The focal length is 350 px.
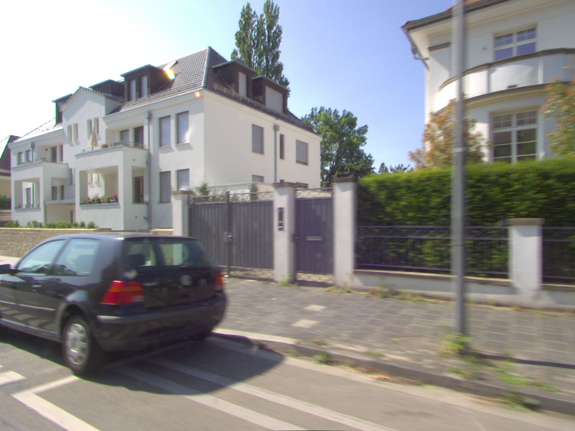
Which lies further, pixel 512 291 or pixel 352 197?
pixel 352 197

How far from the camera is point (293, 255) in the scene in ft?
27.0

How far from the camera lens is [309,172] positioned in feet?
87.9

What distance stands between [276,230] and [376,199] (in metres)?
2.44

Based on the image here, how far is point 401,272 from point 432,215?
3.94 feet

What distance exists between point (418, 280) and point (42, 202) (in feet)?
88.4

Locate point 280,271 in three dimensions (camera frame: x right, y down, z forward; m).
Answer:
(-0.15, 1.25, 8.19)

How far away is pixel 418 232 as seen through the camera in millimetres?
6664

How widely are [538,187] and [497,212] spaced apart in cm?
70

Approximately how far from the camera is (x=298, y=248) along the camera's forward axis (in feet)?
26.6

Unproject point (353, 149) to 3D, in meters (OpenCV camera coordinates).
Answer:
(8.56, -8.10, 45.08)

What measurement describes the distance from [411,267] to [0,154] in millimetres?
54101

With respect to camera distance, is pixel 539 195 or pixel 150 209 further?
pixel 150 209

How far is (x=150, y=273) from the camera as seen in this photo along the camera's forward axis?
149 inches

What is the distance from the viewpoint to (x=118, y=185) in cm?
2368

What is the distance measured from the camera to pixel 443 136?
8598mm

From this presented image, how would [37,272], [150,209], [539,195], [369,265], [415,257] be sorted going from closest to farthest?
[37,272] < [539,195] < [415,257] < [369,265] < [150,209]

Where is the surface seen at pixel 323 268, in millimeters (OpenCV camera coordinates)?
(808, 1124, 7704)

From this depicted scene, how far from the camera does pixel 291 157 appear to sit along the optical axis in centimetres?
2485

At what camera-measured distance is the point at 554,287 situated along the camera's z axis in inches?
206

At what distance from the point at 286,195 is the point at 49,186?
2370cm

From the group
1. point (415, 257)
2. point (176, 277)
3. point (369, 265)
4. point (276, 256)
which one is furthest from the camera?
point (276, 256)

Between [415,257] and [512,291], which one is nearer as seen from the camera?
[512,291]
